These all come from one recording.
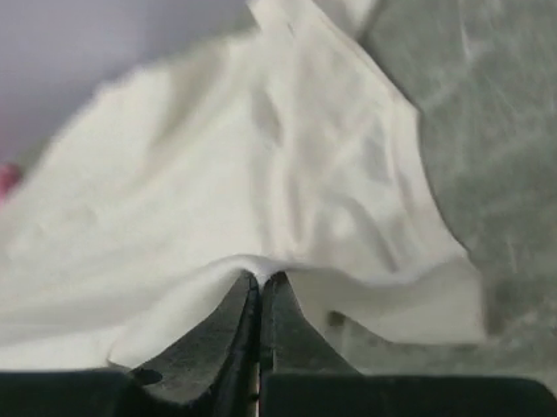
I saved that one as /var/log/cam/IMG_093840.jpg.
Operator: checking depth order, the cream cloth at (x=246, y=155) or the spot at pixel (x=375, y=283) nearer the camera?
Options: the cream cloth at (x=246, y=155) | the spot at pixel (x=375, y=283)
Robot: the spot at pixel (x=375, y=283)
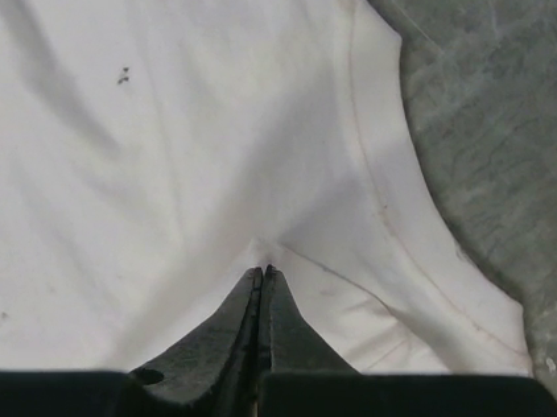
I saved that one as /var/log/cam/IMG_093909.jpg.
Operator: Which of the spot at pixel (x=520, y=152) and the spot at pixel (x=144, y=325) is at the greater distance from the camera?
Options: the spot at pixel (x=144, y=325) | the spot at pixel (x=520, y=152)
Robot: the spot at pixel (x=144, y=325)
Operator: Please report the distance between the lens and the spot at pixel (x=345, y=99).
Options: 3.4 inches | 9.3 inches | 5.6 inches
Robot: 9.3 inches
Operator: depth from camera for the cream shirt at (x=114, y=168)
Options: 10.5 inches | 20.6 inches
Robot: 10.5 inches
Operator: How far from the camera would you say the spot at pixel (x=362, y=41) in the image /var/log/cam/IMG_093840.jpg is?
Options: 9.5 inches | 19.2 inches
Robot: 19.2 inches
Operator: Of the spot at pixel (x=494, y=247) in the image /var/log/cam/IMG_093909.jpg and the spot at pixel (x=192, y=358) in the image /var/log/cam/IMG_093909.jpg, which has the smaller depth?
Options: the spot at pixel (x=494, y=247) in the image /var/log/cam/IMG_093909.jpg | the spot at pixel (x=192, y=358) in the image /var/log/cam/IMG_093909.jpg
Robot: the spot at pixel (x=192, y=358) in the image /var/log/cam/IMG_093909.jpg
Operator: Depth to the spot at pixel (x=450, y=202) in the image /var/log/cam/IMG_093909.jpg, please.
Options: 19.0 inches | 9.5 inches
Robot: 9.5 inches
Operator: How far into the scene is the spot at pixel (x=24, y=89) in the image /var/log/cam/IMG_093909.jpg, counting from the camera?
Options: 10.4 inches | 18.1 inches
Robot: 10.4 inches
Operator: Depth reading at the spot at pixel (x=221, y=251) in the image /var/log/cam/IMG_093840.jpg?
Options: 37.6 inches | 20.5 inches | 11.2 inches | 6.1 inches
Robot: 20.5 inches
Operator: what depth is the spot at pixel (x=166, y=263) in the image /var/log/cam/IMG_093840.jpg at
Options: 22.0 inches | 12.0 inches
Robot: 22.0 inches
